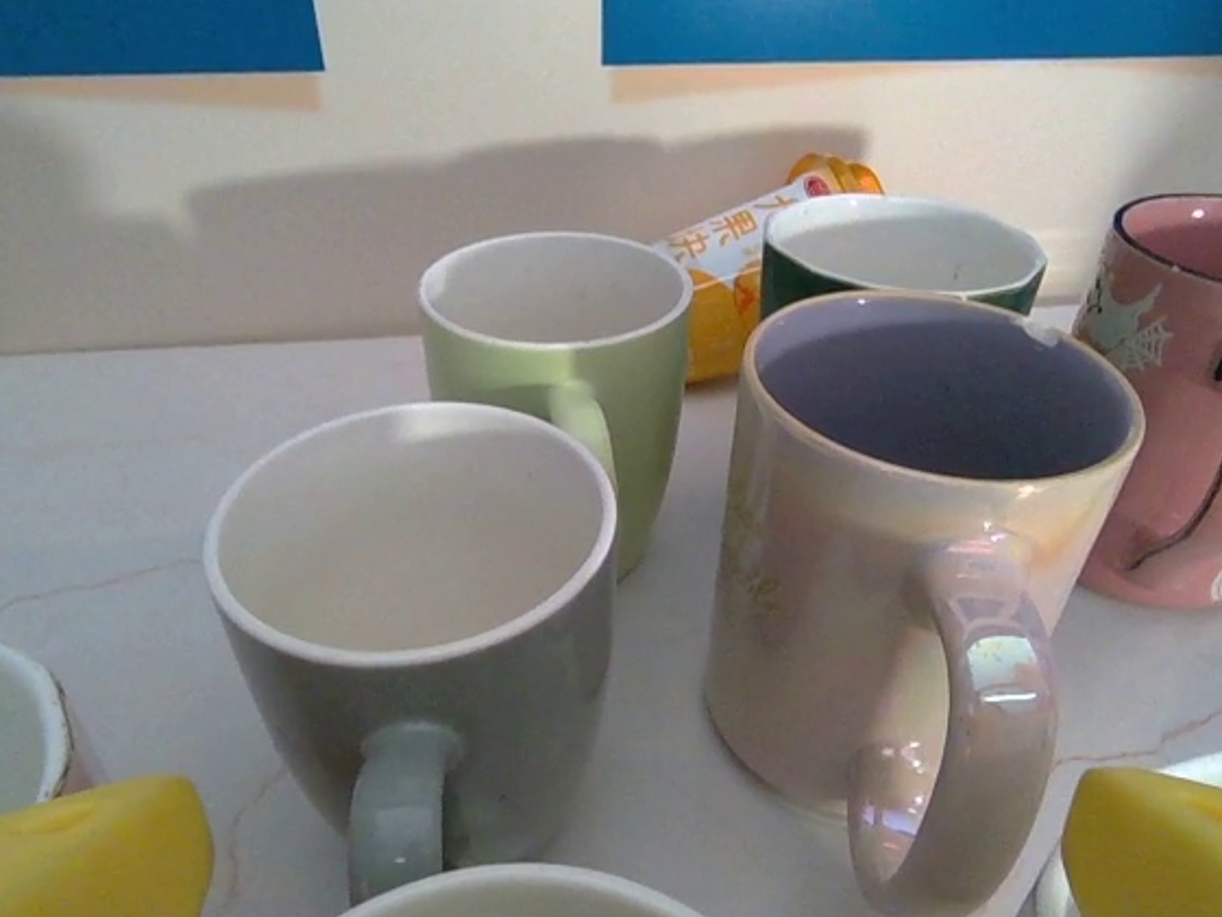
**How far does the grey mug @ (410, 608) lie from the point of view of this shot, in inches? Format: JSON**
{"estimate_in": 8.2}

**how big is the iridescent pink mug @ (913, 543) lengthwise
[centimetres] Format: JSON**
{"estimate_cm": 13.7}

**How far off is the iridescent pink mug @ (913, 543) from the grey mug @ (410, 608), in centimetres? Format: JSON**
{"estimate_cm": 11.7}

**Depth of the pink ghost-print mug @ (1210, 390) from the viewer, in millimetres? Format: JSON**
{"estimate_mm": 241}

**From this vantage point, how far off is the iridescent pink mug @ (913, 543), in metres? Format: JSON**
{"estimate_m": 0.166}

